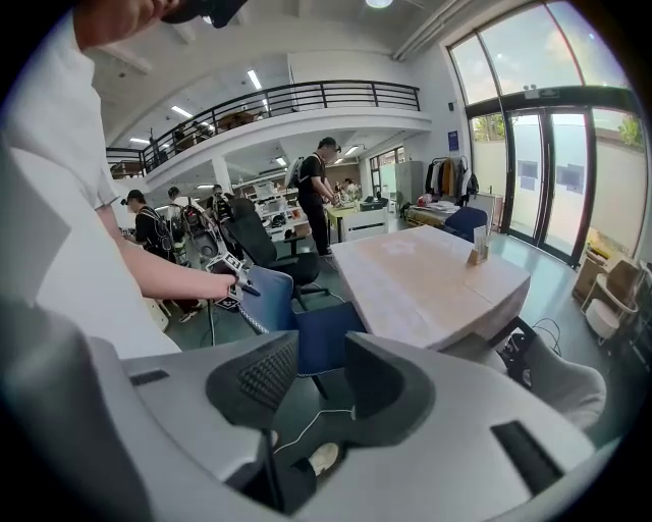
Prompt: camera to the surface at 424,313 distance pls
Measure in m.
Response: 0.35m

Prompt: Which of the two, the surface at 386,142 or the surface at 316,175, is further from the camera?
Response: the surface at 386,142

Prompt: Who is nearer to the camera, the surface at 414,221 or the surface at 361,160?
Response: the surface at 414,221

